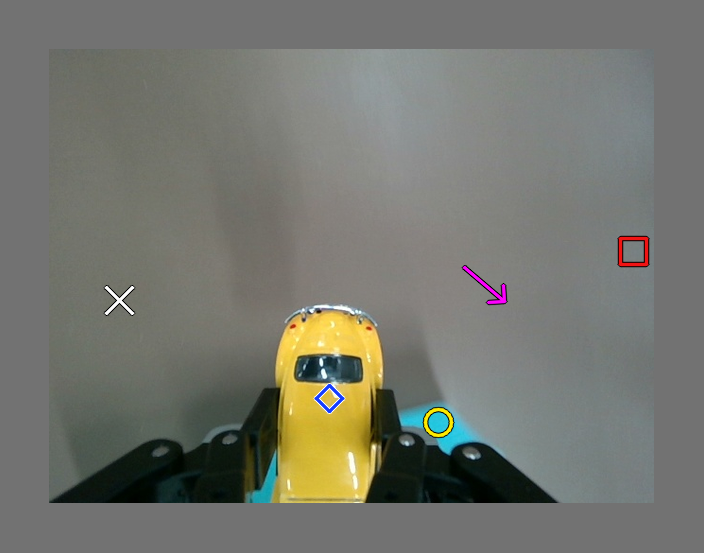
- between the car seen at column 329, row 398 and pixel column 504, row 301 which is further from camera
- Between the car seen at column 329, row 398 and pixel column 504, row 301, the one lying at greater depth is pixel column 504, row 301.
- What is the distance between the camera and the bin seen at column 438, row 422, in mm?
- The range from the camera to the bin seen at column 438, row 422 is 341 millimeters.
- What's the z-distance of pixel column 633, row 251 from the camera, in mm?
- Pixel column 633, row 251 sits 337 millimeters from the camera.
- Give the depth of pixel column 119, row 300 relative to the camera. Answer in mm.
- The range from the camera to pixel column 119, row 300 is 318 millimeters.
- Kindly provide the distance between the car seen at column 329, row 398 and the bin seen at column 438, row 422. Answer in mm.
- Measured in 3D, the distance from the car seen at column 329, row 398 to the bin seen at column 438, row 422 is 233 millimeters.
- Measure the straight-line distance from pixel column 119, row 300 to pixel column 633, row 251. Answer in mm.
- Going straight from pixel column 119, row 300 to pixel column 633, row 251 covers 468 millimeters.
